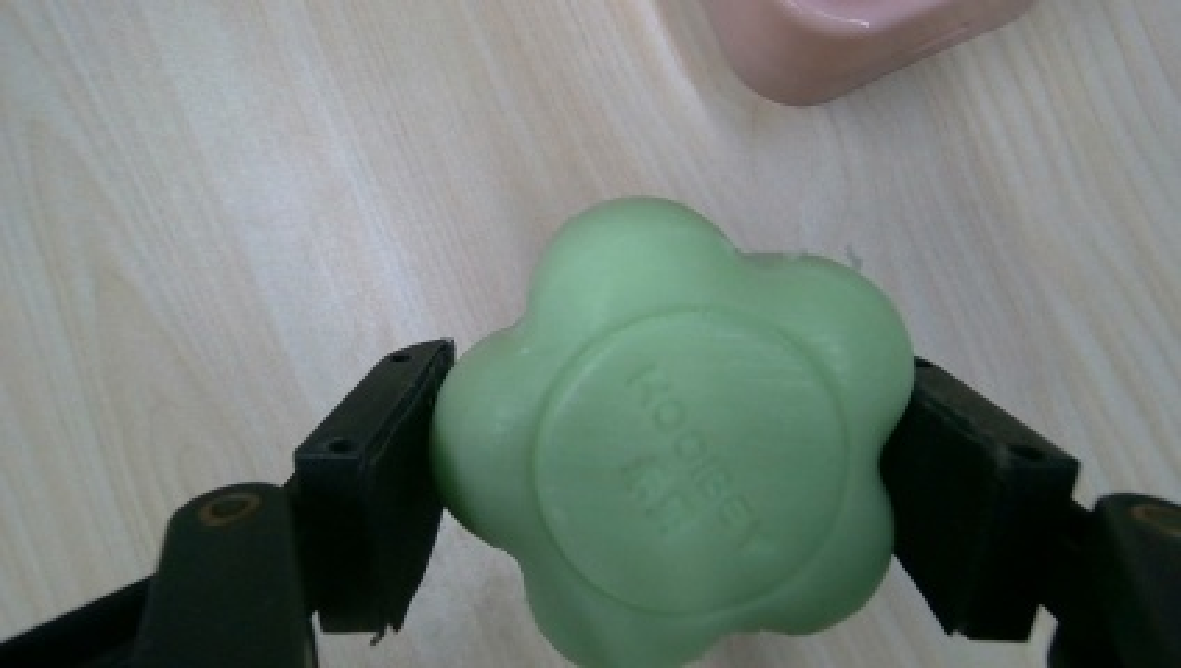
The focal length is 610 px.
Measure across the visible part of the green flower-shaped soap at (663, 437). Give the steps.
Actual span ≈ 5.6 cm
Opposite edges: (439, 409), (875, 464)
Apparent span = √((875 − 439)² + (464 − 409)²) = 439 px
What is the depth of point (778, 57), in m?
0.136
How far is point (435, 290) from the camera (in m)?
0.157
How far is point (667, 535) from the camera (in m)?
0.072
